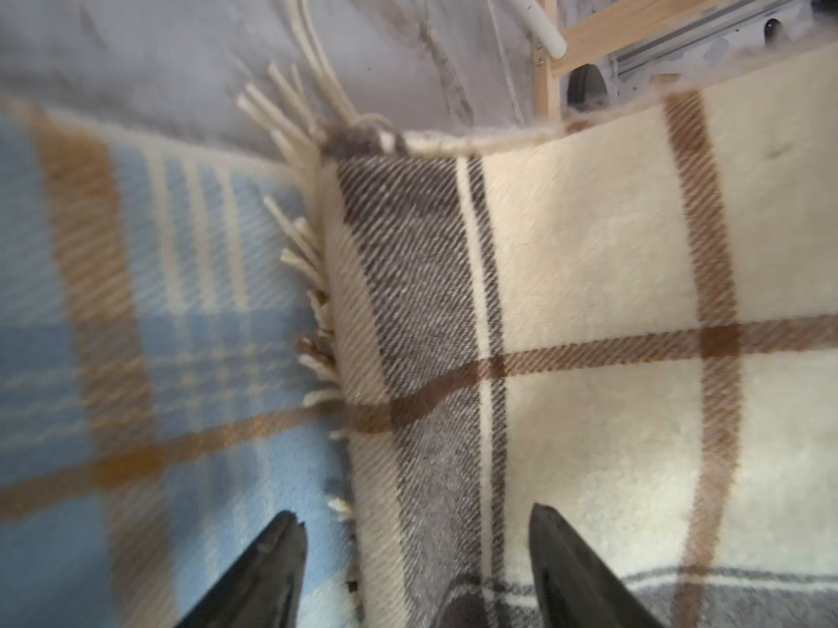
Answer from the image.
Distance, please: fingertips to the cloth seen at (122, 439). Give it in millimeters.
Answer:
75 mm
